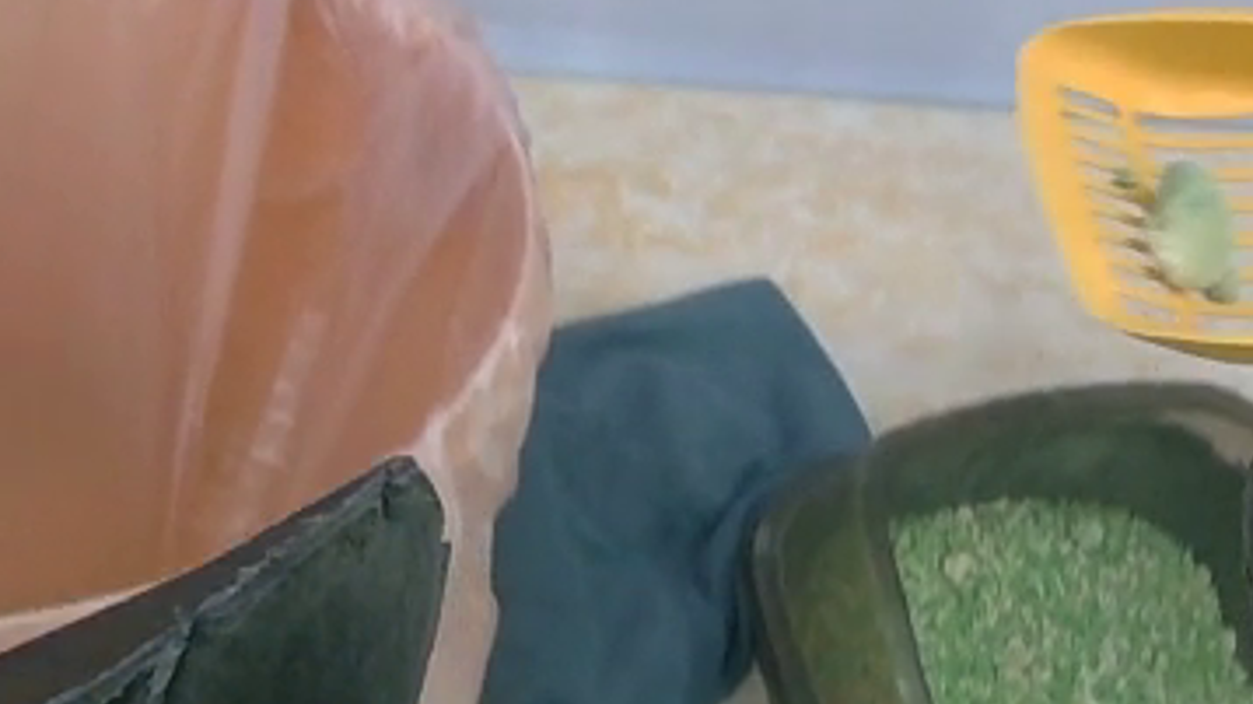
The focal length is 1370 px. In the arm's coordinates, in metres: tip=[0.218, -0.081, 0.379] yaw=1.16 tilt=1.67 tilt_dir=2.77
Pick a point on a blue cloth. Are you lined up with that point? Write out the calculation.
Blue cloth: at (684, 404)
Going straight down, the gripper lands: below the picture
Offset right in the picture ≈ 0.023 m
Offset up in the picture ≈ 0.299 m
Picture right, in the arm's axes = (cos(yaw), sin(yaw)) = (cos(1.16), sin(1.16)) = (0.399, 0.917)
Picture up, in the arm's axes = (-sin(yaw), cos(yaw)) = (-0.917, 0.399)
Move = offset right · picture right + offset up · picture up = 0.023 · (0.399, 0.917) + 0.299 · (-0.917, 0.399) = (-0.265, 0.140) m
New position = tip + move = (0.218, -0.081) + (-0.265, 0.140) = (-0.047, 0.059) m
Distance to move = √((-0.265)² + 0.140²) = 0.300 m
Lined up (within 0.02 m)? 0.300 ≥ 0.02, so no
